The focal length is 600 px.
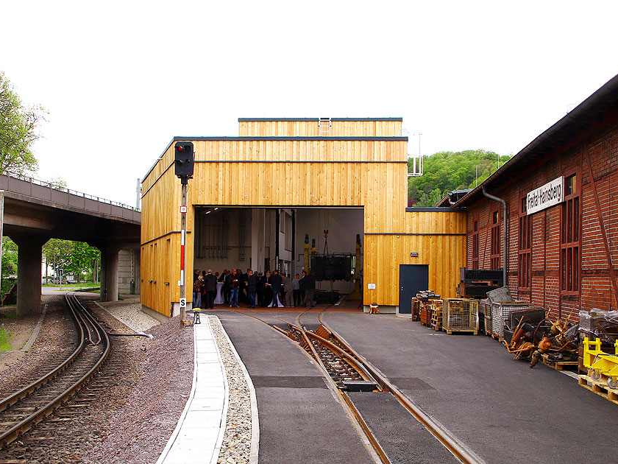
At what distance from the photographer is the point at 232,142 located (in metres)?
22.5

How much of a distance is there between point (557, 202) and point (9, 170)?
42571 millimetres

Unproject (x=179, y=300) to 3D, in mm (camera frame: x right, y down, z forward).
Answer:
(-4560, 2389, 20988)

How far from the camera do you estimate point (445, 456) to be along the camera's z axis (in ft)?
18.2

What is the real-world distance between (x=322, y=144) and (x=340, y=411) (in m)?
16.4

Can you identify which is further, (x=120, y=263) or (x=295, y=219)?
(x=120, y=263)

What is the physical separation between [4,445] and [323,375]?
463 cm

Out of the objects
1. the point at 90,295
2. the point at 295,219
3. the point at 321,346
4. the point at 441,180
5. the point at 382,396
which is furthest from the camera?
the point at 441,180

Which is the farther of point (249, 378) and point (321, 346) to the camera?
point (321, 346)

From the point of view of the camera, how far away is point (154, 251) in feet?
87.0

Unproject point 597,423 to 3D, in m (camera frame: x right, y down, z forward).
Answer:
(3.26, 2.16, 6.78)

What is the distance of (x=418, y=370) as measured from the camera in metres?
10.2

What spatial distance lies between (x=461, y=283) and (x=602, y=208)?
693 centimetres

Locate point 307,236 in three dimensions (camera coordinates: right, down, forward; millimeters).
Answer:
(-71, 298, 37469)

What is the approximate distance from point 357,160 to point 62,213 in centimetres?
1738

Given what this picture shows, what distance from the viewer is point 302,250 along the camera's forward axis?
135 ft

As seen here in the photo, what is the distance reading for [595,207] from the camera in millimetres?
10994

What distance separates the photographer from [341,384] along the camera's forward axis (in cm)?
939

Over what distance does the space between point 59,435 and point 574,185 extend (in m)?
10.4

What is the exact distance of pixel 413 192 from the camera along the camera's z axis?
76647 millimetres

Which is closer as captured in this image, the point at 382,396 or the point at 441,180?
the point at 382,396

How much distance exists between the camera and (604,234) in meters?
10.5

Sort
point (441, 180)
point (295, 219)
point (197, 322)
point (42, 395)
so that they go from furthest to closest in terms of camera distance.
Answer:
point (441, 180), point (295, 219), point (197, 322), point (42, 395)
